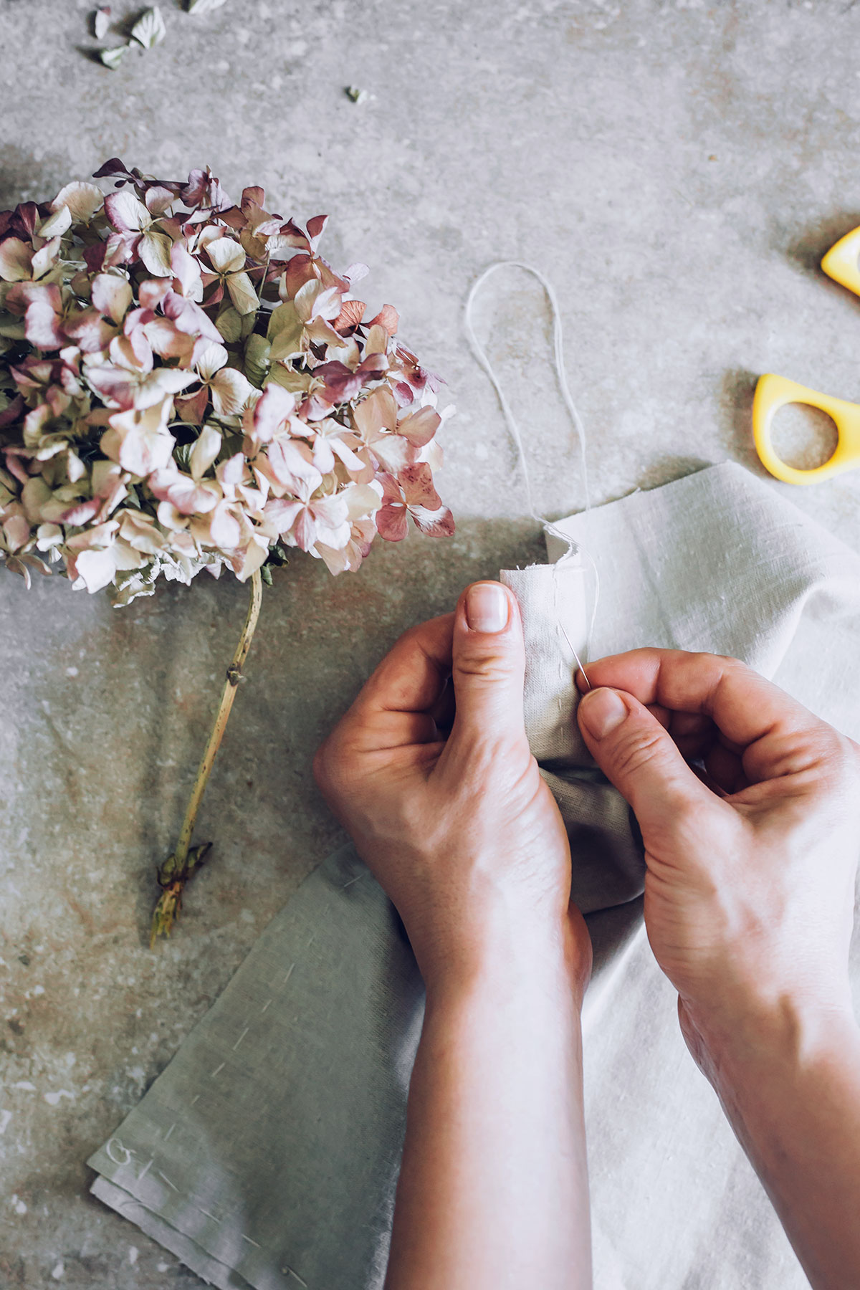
> Estimate depth: the dried flower stem located at (183, 848). Use millimetres. Answer in a sentence.
The dried flower stem located at (183, 848) sits 388 mm from the camera.
> Can you estimate how wide the dried flower stem located at (183, 848) actually is? Use millimetres. Answer in a sentence.
To fit around the dried flower stem located at (183, 848), the fingers should spread 4 mm.
> Estimate the actual length of the dried flower stem located at (183, 848). Use millimetres. Answer in a sentence.
Along its longest axis, the dried flower stem located at (183, 848) measures 155 mm.
